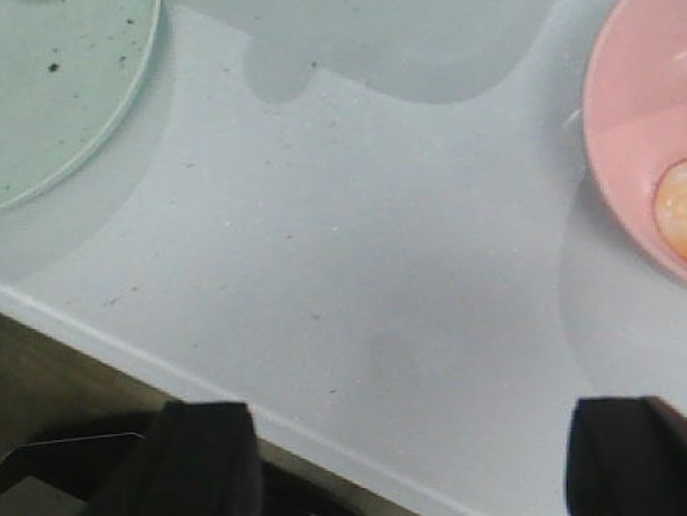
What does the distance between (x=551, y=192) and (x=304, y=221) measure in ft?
0.33

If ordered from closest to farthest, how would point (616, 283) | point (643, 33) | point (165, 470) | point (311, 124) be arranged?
point (165, 470), point (643, 33), point (616, 283), point (311, 124)

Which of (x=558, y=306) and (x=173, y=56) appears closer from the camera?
(x=558, y=306)

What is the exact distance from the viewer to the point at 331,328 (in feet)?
0.98

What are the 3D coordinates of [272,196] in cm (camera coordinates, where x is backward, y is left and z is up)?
(-31.2, 2.9, 2.5)

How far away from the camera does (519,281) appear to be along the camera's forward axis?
29.5 centimetres

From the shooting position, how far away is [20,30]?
13.18 inches

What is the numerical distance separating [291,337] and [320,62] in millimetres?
117

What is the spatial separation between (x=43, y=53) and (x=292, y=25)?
10.5 centimetres

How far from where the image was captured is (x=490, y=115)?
0.31 meters

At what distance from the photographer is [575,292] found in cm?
29.2

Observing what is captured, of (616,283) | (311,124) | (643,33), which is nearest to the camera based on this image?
(643,33)

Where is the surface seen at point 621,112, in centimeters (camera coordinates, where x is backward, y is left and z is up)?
(-28.0, -10.4, 5.5)

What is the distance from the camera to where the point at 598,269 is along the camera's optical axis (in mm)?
293

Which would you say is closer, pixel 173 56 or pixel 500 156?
pixel 500 156

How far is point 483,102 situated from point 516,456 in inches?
5.60

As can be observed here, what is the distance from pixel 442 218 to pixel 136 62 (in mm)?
144

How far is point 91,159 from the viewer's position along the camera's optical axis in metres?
0.32

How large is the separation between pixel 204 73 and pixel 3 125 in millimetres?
84

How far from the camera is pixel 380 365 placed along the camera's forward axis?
0.962ft

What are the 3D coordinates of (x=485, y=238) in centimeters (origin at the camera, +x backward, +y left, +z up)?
(-30.0, -5.7, 0.8)

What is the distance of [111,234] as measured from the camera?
0.31m

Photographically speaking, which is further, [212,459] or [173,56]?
[173,56]
